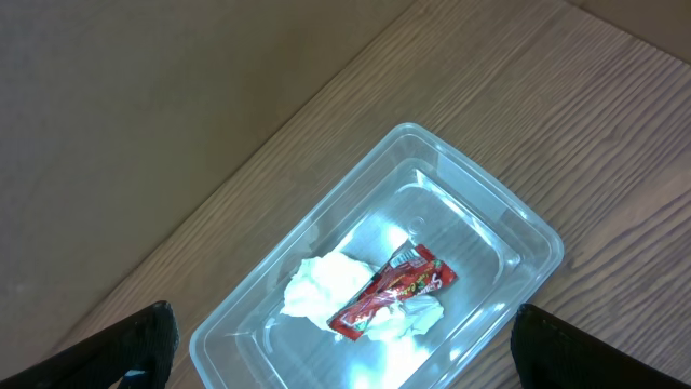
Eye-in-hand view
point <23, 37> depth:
24.7 cm.
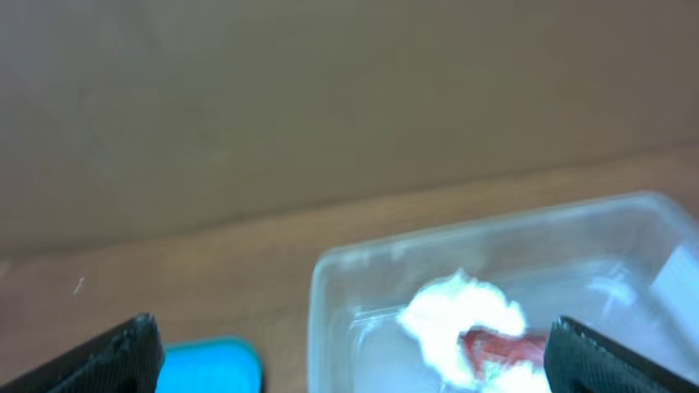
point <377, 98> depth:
47.0 cm.
